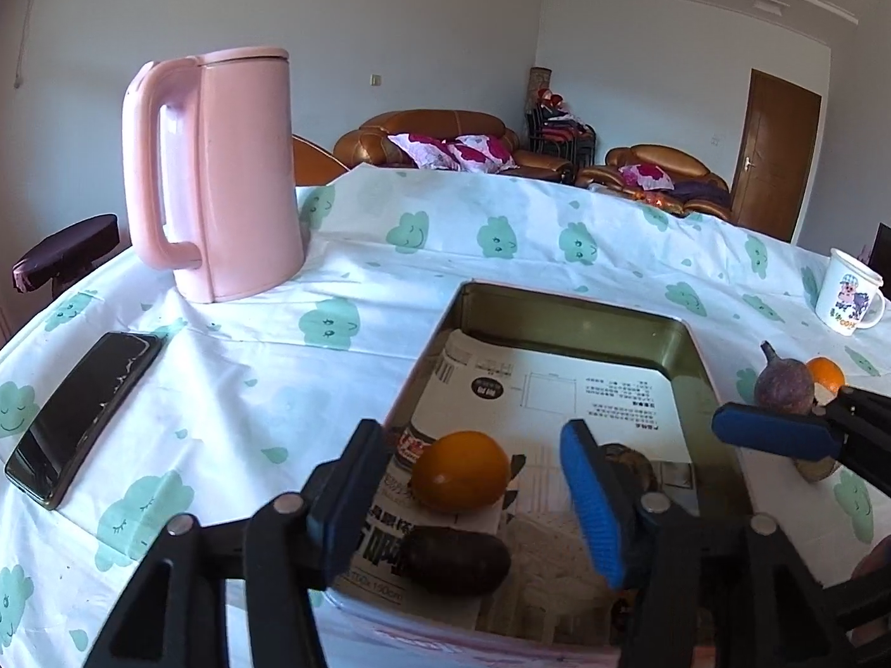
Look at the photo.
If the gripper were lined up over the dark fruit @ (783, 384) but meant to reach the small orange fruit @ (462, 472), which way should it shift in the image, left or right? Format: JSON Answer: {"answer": "left"}
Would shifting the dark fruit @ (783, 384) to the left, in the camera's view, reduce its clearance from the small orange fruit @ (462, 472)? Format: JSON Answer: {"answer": "yes"}
